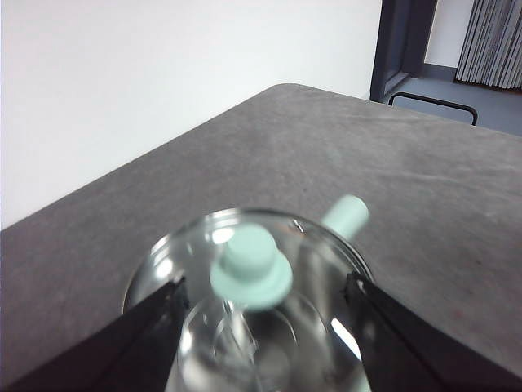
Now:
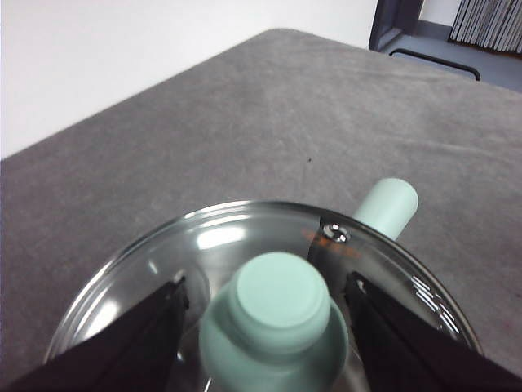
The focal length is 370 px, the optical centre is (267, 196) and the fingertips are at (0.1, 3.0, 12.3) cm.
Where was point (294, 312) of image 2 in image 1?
[257, 251]
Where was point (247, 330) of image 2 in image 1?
[234, 260]
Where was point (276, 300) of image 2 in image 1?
[249, 246]
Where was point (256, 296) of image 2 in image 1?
[239, 244]
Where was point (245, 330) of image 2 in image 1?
[233, 262]
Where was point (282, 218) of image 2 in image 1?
[264, 221]
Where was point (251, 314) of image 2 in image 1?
[235, 251]
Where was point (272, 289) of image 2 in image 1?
[247, 242]
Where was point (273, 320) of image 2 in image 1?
[246, 251]
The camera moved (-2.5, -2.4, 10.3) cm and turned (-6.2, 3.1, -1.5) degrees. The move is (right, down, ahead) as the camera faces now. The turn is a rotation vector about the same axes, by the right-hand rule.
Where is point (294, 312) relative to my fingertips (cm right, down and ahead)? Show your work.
Same point in image 1: (257, 251)
Lens distortion: small
With the camera's turn undone = (257, 251) rotated by (6.2, -3.1, 1.5) degrees = (236, 210)
Disparity in y = 210 − 312 = -102 px
Pixels from centre = 210 − 196 = 14 px
Depth = (focal length × move down − pixels from centre × move ahead) / disparity = (370 × (-2.4) − 14 × 10.3) / (-102) = (-888 − 144.2) / (-102) = -1032.2 / (-102) = 10.1 cm
Right of the camera = (x − centre x) × depth / focal length = (294 − 267) × 10.1 / 370 = 0.7 cm
Down from the camera = (y − centre y) × depth / focal length = (312 − 196) × 10.1 / 370 = 3.2 cm
Offset = (right, down, depth) − fingertips = (0.7, 3.2, 10.1) − (0.1, 3.0, 12.3) = (0.6, 0.2, -2.2) cm
Would closing now pinch that exact spot? yes
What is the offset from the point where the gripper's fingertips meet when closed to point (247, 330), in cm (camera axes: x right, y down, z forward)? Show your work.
Same point in image 1: (234, 260)
Lens distortion: small
With the camera's turn undone = (234, 260) rotated by (6.2, -3.1, 1.5) degrees = (213, 218)
Disparity in y = 218 − 330 = -112 px
Pixels from centre = 218 − 196 = 22 px
Depth = (focal length × move down − pixels from centre × move ahead) / disparity = (370 × (-2.4) − 22 × 10.3) / (-112) = (-888 − 226.6) / (-112) = -1114.6 / (-112) = 10.0 cm
Right of the camera = (x − centre x) × depth / focal length = (247 − 267) × 10.0 / 370 = -0.5 cm
Down from the camera = (y − centre y) × depth / focal length = (330 − 196) × 10.0 / 370 = 3.6 cm
Offset = (right, down, depth) − fingertips = (-0.5, 3.6, 10.0) − (0.1, 3.0, 12.3) = (-0.6, 0.6, -2.3) cm
Would closing now pinch that exact spot? yes
